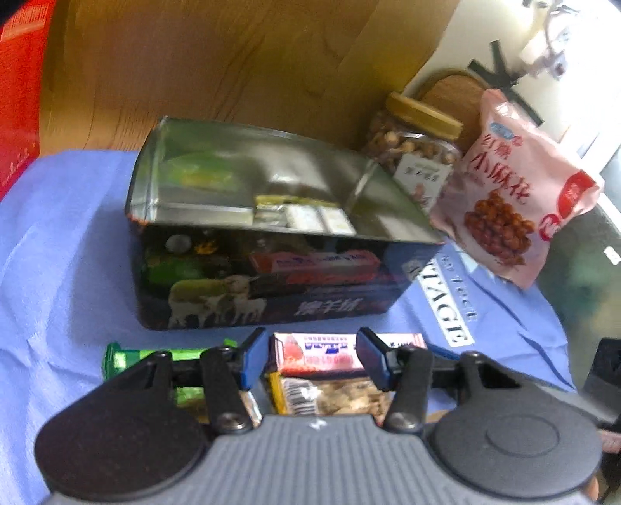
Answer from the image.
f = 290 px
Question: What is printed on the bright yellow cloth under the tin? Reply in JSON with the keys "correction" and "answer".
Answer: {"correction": "The cloth is blue, not yellow.", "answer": "It has white lettering, partly hidden, on its right side."}

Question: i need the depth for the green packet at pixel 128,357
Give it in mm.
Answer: 114 millimeters

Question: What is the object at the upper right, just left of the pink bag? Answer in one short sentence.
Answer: It is a clear jar of nuts with a gold-coloured lid.

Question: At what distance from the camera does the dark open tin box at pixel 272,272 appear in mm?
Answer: 144 millimeters

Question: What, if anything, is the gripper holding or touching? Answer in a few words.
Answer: Possibly a small snack packet

